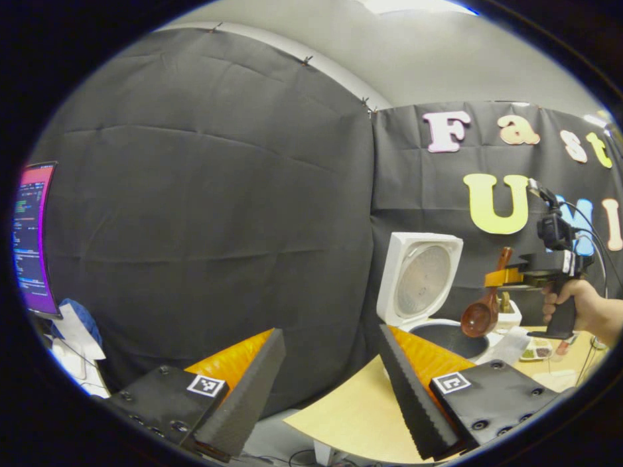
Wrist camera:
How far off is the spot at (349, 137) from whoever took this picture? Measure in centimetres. about 109.8 centimetres
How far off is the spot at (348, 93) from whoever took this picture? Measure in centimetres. about 112.5 centimetres
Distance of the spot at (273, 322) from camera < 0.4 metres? no
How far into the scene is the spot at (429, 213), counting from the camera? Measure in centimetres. about 96.3 centimetres
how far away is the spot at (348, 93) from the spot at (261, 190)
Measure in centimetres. about 106.8 centimetres
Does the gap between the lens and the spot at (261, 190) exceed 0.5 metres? yes
